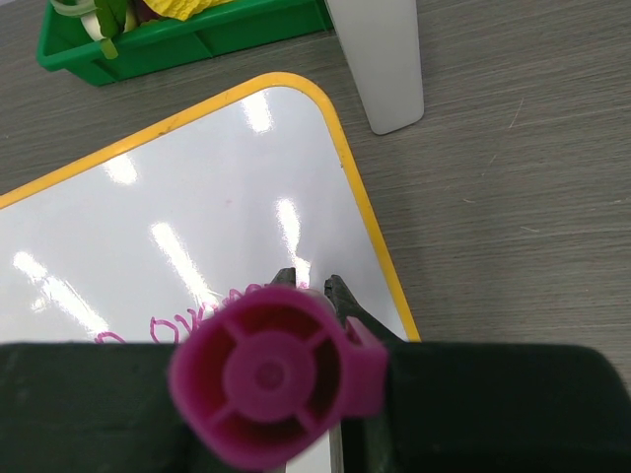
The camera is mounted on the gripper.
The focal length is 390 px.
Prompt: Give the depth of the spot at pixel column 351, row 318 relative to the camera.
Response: That's 0.097 m.

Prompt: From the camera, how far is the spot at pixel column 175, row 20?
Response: I'd estimate 0.348 m.

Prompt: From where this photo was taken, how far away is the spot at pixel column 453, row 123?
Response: Looks like 0.314 m.

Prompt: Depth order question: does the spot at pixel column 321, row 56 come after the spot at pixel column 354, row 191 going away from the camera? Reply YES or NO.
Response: YES.

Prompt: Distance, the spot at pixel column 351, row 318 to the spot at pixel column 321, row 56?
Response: Close to 0.332 m.

